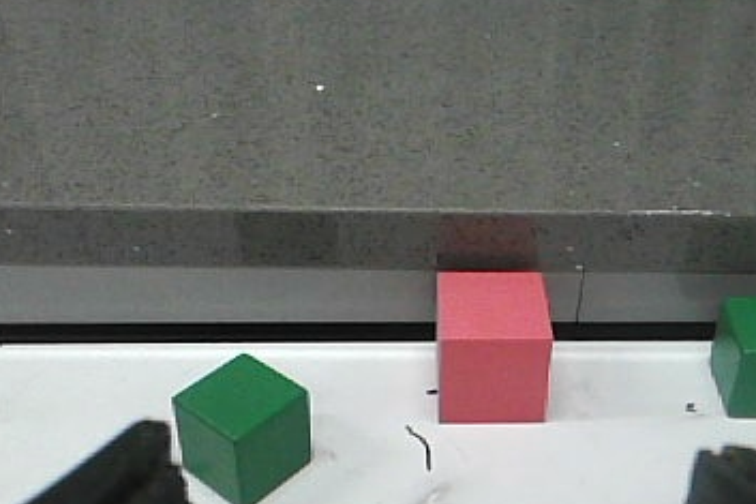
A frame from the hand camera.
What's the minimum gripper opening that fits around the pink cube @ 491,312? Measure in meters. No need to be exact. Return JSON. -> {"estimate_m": 0.06}
